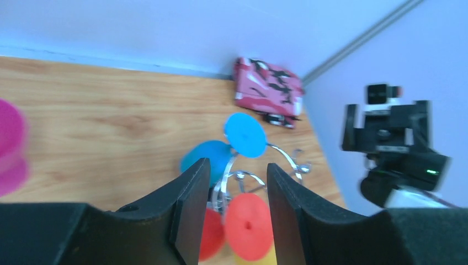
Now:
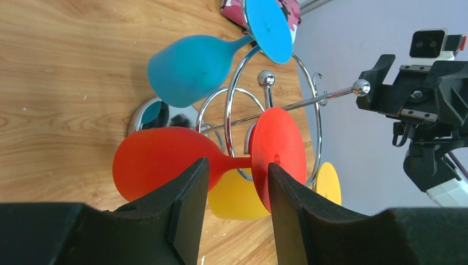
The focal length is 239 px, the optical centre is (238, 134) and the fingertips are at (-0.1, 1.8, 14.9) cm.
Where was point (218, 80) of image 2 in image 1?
[224, 170]
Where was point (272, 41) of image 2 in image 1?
[249, 146]
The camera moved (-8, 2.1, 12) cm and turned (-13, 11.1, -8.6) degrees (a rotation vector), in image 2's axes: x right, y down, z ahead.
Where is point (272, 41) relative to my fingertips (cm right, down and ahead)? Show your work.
Match in image 1: (249, 146)
Lens distortion: small
Corrected for the turn = (249, 146) rotated by (13, -11.1, 8.6) degrees = (204, 89)
Shift in x = 204 - 272 = -68 px
Pixels from centre = 204 - 238 = -34 px
Depth = (focal length * move right - pixels from centre * move ahead) / shift = (239 * (-8) - (-34) * 12) / (-68) = (-1912 - (-408)) / (-68) = -1504 / (-68) = 22.1 cm
Right of the camera = (x - centre x) * depth / focal length = (272 - 238) * 22.1 / 239 = 3.1 cm
Down from the camera = (y - centre y) * depth / focal length = (41 - 134) * 22.1 / 239 = -8.6 cm
Offset = (right, down, depth) - fingertips = (3.1, -8.6, 22.1) - (-0.1, 1.8, 14.9) = (3.2, -10.4, 7.2) cm
Is that point where the fingertips would close? no
